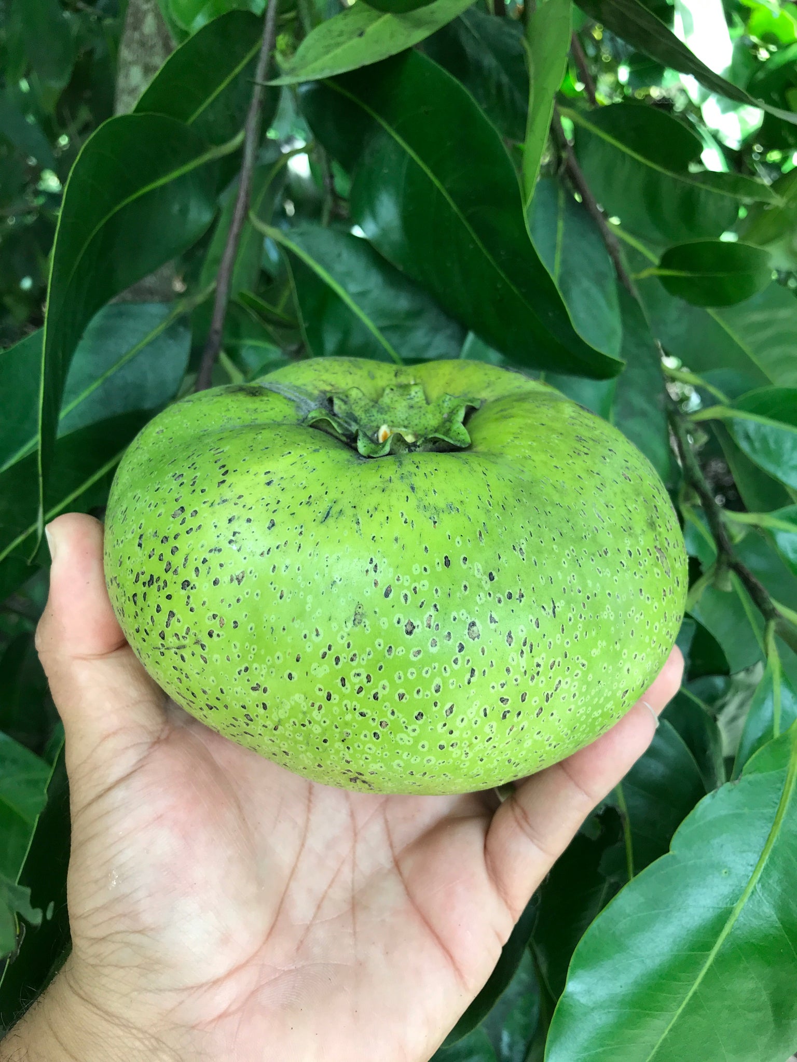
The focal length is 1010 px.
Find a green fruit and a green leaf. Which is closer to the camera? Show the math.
Green fruit: at (394, 570), depth ≈ 20.2 cm
Green leaf: at (119, 233), depth ≈ 28.1 cm
Compare the depths: 20.2 < 28.1
Answer: green fruit
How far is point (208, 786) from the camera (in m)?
0.27
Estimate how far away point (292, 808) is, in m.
0.29
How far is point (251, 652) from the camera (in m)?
0.20
